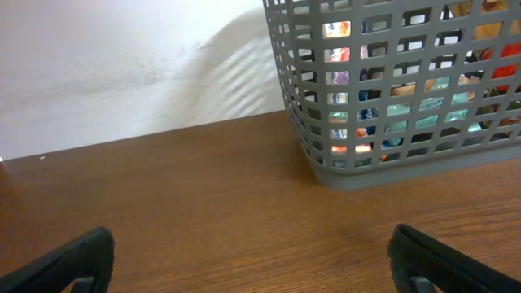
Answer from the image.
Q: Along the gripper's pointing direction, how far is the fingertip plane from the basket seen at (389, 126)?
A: Around 21.7 cm
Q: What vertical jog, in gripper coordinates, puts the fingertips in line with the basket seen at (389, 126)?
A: Down: 4.2 cm
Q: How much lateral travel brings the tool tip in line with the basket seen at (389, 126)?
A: Right: 15.1 cm
